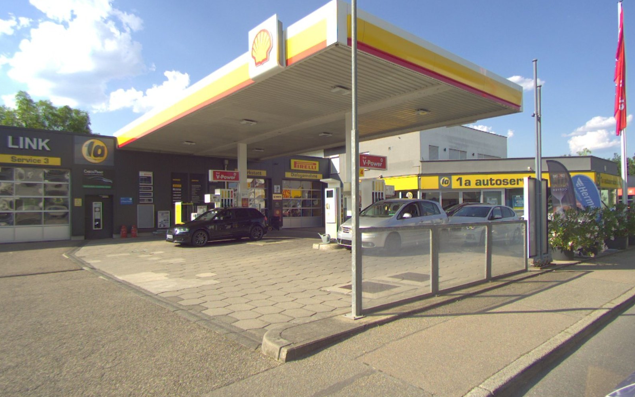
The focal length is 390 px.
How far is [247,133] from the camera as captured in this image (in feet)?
59.4

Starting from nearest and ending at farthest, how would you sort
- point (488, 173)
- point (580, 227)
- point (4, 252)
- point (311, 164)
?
1. point (580, 227)
2. point (4, 252)
3. point (488, 173)
4. point (311, 164)

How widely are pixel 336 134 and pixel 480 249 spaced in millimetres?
8793

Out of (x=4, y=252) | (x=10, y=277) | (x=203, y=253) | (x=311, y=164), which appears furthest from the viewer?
(x=311, y=164)

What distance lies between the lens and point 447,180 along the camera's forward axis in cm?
2388

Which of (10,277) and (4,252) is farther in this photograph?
(4,252)

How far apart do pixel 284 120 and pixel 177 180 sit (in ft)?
32.0

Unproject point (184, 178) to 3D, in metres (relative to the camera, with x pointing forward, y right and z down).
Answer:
(22.51, -7.71, -1.13)

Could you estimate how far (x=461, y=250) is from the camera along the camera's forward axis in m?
11.5

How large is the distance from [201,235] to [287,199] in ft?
63.4

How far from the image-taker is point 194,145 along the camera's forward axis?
820 inches

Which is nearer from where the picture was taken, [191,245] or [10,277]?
[10,277]

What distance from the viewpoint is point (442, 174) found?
2390 centimetres

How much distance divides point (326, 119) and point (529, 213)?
859 centimetres

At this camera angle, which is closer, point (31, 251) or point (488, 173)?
point (31, 251)

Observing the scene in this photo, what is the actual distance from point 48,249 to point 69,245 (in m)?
1.69

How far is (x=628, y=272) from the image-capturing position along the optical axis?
8.05 metres

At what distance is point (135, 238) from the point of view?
18.9 meters

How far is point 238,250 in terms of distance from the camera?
1258 cm

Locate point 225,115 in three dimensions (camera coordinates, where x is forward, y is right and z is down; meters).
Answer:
(14.85, -3.52, -3.02)

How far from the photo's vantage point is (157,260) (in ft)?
36.3

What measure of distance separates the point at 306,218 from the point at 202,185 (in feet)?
28.3

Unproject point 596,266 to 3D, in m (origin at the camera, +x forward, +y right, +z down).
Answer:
(8.55, 5.91, 1.40)
